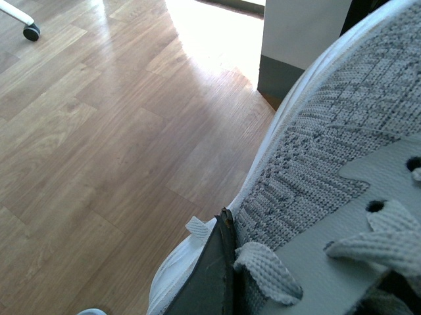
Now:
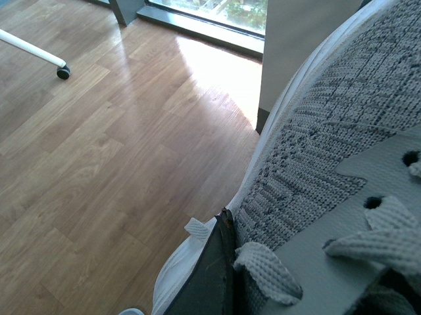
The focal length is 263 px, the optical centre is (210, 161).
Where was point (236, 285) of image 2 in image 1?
on the gripper
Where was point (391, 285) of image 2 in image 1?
on the gripper
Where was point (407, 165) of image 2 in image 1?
on the gripper
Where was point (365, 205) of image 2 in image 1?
on the gripper
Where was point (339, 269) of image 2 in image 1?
on the gripper
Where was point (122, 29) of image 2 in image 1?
out of view
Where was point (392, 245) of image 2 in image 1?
on the gripper
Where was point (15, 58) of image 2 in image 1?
out of view
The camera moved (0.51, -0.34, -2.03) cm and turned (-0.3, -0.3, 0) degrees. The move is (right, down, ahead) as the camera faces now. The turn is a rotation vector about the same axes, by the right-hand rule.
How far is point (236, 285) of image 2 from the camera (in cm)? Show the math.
In image 1: it moves with the camera, so can't triangulate
Depth ≈ 7.1 cm
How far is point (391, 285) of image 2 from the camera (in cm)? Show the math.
In image 1: it moves with the camera, so can't triangulate
Depth ≈ 6.0 cm
